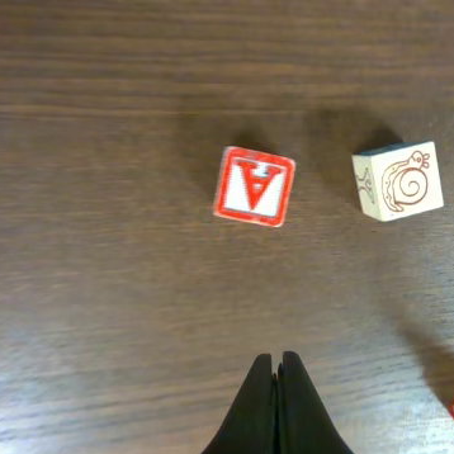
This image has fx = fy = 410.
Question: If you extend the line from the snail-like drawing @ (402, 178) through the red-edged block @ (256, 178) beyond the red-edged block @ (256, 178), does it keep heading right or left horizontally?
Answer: Left

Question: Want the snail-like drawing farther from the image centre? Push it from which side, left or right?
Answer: Left

